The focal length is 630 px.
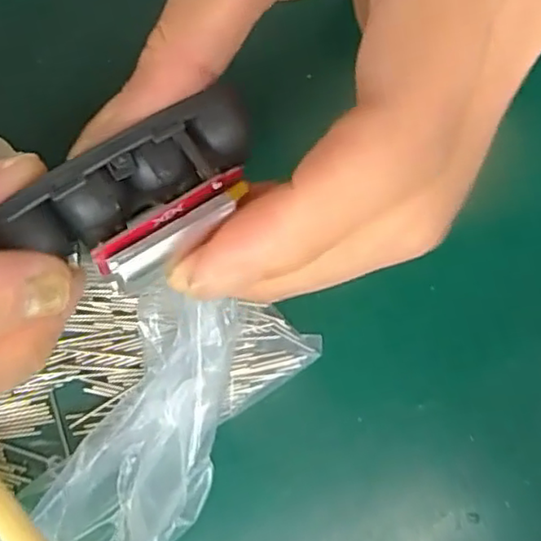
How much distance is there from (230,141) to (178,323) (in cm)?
4.8

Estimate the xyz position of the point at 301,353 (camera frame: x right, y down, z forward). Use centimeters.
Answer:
(0.9, 2.5, 18.9)

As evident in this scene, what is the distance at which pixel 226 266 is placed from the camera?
10.6 centimetres

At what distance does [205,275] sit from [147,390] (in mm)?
54

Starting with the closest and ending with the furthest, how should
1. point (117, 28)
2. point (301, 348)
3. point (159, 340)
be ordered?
1. point (159, 340)
2. point (301, 348)
3. point (117, 28)

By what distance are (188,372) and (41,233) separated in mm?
52

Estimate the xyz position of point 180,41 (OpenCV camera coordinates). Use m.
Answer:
(-0.019, -0.047, 0.127)

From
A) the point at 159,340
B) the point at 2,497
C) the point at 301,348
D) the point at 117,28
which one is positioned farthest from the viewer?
the point at 117,28

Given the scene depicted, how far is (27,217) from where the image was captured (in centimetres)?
12.0

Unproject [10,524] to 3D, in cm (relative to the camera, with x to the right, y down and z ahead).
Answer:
(-4.1, 4.0, 9.8)

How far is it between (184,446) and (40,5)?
185 millimetres

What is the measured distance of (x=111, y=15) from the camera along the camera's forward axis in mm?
245

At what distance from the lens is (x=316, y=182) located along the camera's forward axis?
9.8 cm

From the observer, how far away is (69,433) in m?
0.18

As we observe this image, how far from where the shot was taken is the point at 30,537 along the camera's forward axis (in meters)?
0.10

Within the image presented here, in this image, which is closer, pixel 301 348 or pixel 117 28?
pixel 301 348

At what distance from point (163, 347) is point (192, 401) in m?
0.01

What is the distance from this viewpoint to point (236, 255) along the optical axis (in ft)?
0.34

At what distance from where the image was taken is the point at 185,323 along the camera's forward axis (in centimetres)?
15.4

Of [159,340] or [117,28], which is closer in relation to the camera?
[159,340]

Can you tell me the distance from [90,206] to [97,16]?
0.15 meters

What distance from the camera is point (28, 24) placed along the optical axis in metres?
0.24

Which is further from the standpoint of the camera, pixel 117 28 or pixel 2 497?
pixel 117 28
